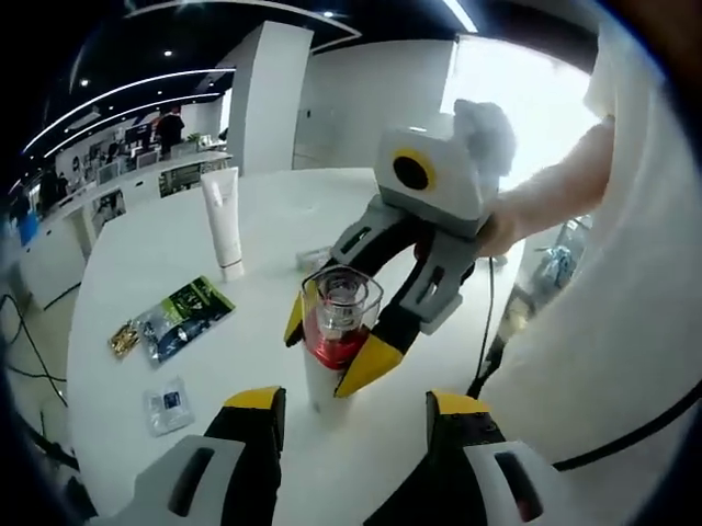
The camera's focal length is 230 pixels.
the green-black sachet at 181,316 range from camera - 27.2 cm
the green-black sachet at 181,316 / the white table at 263,230 distance - 30.0 cm
estimated depth of the white tube at 225,225 - 29.6 cm
farther from lens, the spot at pixel 381,359 or the white table at 263,230 - the white table at 263,230
depth order the spot at pixel 381,472 vs the spot at pixel 323,238 - farther - the spot at pixel 323,238
